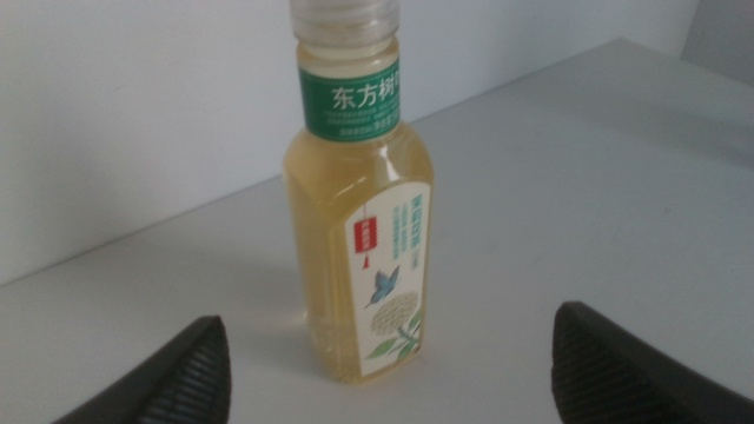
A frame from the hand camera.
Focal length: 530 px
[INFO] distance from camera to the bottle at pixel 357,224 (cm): 23.5
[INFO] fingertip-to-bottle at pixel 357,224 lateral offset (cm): left 1.2
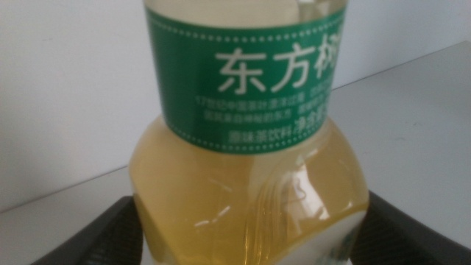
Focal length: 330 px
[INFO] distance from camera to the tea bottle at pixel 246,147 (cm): 32.0
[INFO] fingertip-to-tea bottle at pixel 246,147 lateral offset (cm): right 0.8
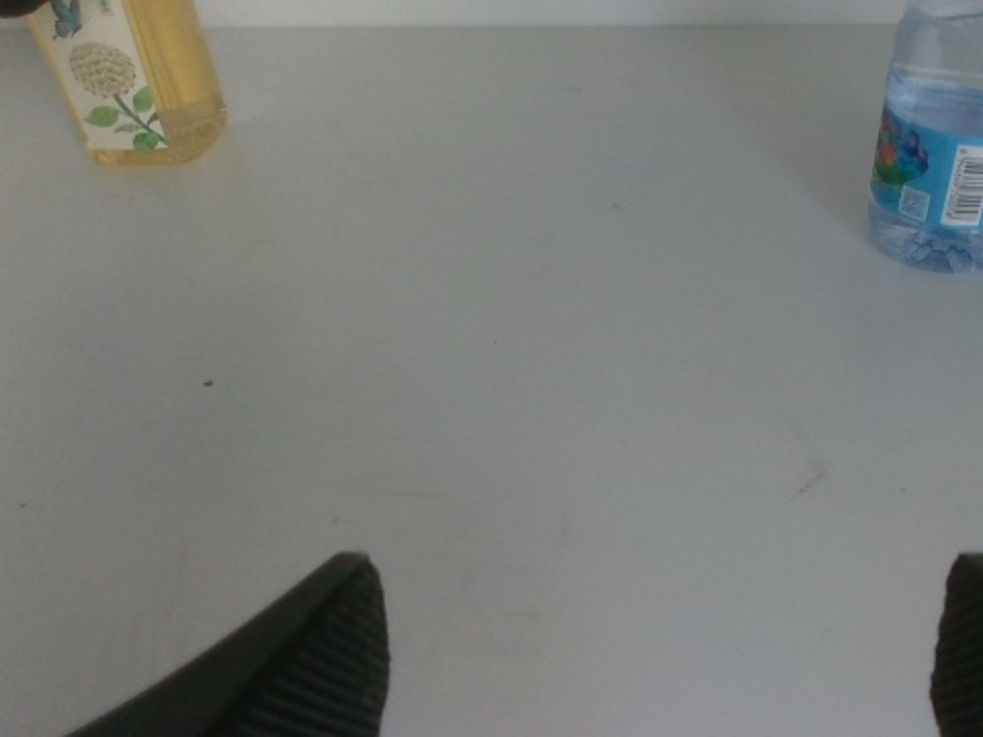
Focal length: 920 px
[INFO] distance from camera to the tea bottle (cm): 41.7
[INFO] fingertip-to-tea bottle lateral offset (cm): left 22.0
